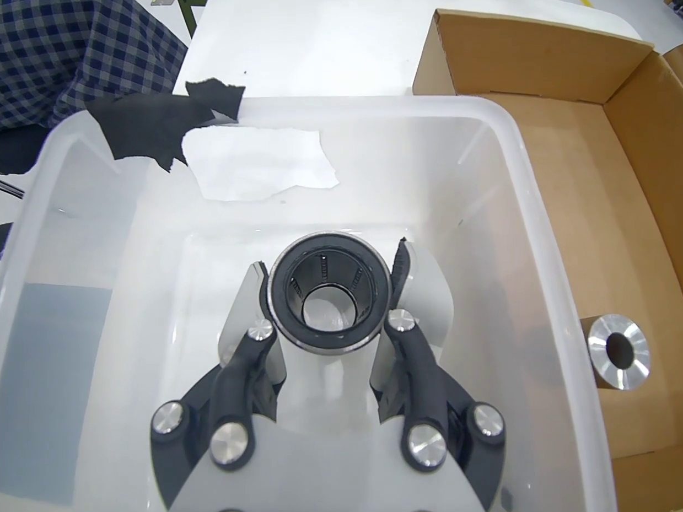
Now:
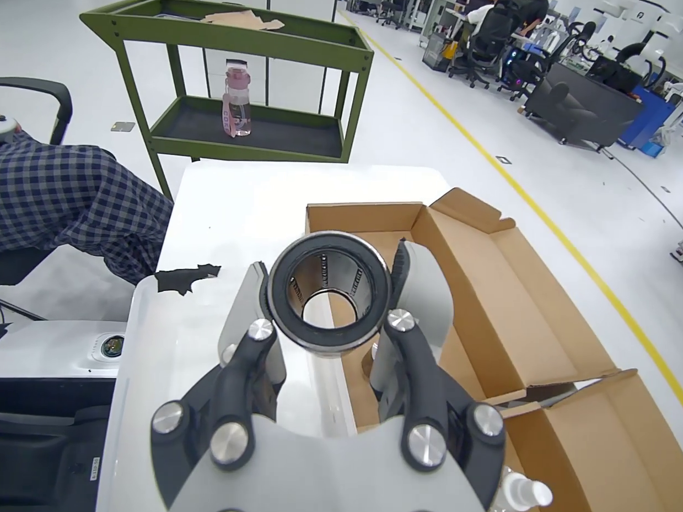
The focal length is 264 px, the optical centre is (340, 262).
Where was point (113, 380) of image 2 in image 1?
hidden
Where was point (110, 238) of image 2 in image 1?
[114, 101]
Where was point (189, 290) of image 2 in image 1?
[178, 158]
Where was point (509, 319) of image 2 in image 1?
out of view
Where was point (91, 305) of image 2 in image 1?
hidden
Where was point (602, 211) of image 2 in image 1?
out of view
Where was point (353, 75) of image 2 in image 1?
out of view
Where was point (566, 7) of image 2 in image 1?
out of view
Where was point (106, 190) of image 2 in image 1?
[102, 27]
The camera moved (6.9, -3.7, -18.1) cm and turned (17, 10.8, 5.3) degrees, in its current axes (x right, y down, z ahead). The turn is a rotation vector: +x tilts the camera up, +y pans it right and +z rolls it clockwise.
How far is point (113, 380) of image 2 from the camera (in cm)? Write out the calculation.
Same point in image 1: hidden, so can't triangulate
Estimated depth: about 49.5 cm
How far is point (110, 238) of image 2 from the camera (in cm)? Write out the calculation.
Same point in image 1: (114, 101)
Lens distortion: too large to triangulate
Estimated depth: about 50.3 cm
